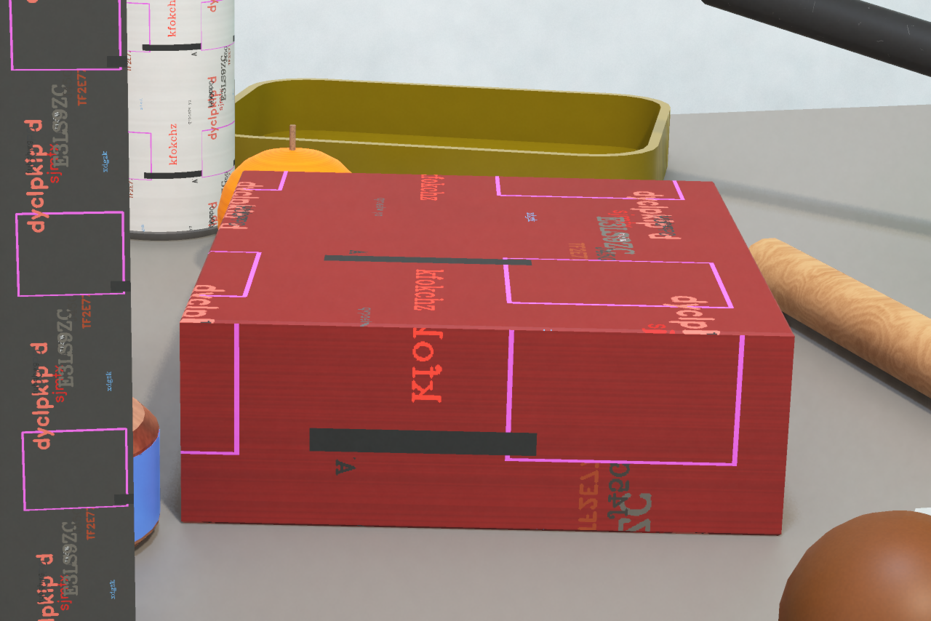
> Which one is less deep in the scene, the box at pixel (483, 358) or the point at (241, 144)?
box at pixel (483, 358)
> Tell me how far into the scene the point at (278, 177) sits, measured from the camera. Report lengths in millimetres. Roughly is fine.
832
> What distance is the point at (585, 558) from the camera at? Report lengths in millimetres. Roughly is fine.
645
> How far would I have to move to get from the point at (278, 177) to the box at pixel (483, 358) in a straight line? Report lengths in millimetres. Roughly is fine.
206
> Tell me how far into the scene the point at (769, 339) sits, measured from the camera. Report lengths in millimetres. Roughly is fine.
649
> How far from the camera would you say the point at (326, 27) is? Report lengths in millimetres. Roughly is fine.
1359
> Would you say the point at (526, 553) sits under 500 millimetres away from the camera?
no
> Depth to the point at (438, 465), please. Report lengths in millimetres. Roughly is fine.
659
